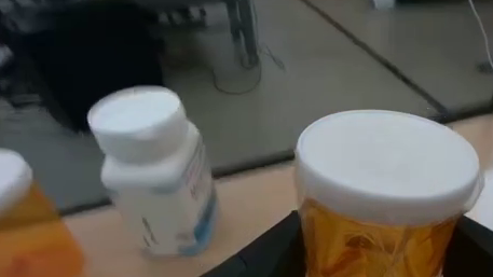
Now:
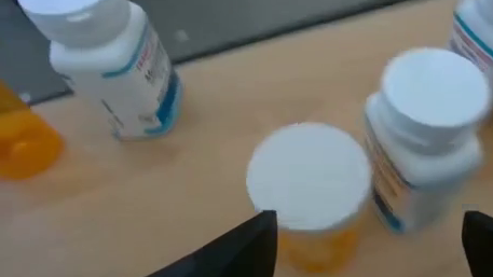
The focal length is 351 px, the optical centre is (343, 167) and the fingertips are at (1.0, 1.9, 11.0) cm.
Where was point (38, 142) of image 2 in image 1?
[61, 259]
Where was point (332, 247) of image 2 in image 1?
out of view
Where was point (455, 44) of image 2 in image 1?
out of view
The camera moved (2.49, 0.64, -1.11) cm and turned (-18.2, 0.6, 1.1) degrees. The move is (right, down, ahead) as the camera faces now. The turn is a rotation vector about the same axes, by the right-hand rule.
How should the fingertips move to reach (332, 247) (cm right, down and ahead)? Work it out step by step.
Match in image 1: out of view, so can't triangulate
Depth by eye ≈ 13.9 cm
Right of the camera = (x - centre x) * depth / focal length = (332 - 343) * 13.9 / 351 = -0.4 cm
Down from the camera = (y - centre y) * depth / focal length = (247 - 167) * 13.9 / 351 = 3.2 cm
Offset = (right, down, depth) - fingertips = (-0.4, 3.2, 13.9) - (1.0, 1.9, 11.0) = (-1.4, 1.3, 2.9) cm
Would closing now pinch that exact spot? no
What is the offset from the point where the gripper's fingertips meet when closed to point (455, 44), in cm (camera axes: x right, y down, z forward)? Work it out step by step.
Match in image 1: out of view, so can't triangulate
Depth by eye ≈ 19.9 cm
Right of the camera = (x - centre x) * depth / focal length = (455 - 343) * 19.9 / 351 = 6.3 cm
Down from the camera = (y - centre y) * depth / focal length = (44 - 167) * 19.9 / 351 = -7.0 cm
Offset = (right, down, depth) - fingertips = (6.3, -7.0, 19.9) - (1.0, 1.9, 11.0) = (5.3, -8.9, 8.9) cm
Would closing now pinch that exact spot? no
